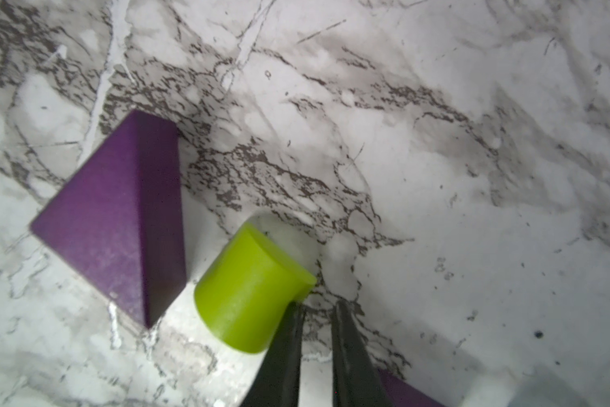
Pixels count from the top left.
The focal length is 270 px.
Q: How much should the claw move across and up or down to aim at the lime-green stub at [250, 292]?
a. right by 0.9 inches / up by 0.5 inches b. left by 0.9 inches / up by 0.5 inches
A: b.
